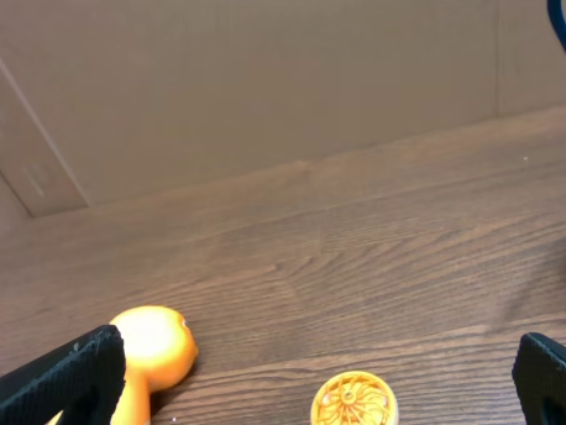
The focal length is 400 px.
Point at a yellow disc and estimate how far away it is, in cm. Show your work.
Pixel: (355, 398)
Opposite edges: (314, 397), (394, 397)
Size in pixels = 394 - 314 = 80 px
Real size ~ 4.8 cm
Distance = focal length * real size / size in pixels = 400 * 4.8 / 80 = 24.0 cm
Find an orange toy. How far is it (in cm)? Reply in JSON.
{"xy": [161, 349], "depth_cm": 28.0}
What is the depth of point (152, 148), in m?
0.60
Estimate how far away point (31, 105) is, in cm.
56.7
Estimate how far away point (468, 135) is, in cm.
56.1
